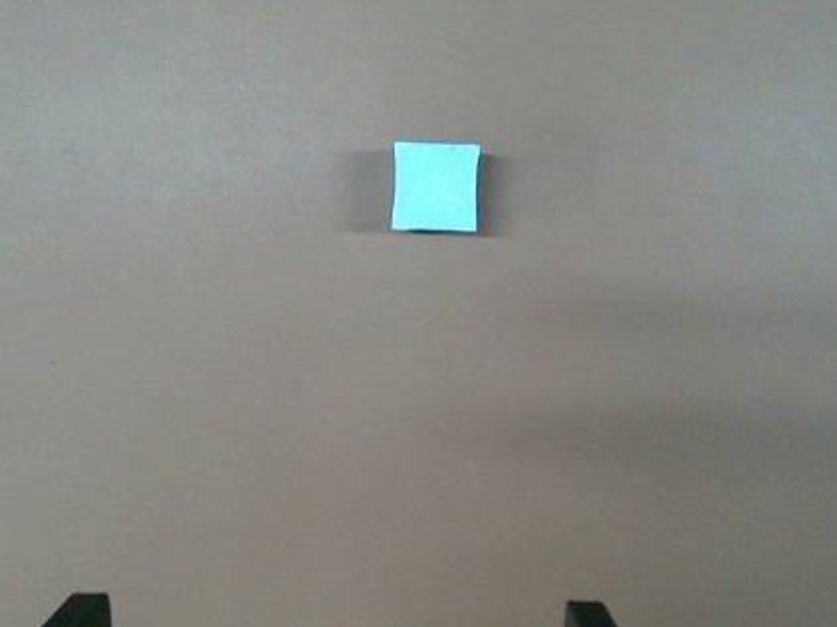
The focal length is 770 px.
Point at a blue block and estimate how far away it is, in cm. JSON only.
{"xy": [435, 175], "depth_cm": 53.1}
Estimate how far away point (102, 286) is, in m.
0.617
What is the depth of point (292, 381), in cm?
62.5
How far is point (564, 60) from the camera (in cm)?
57.2
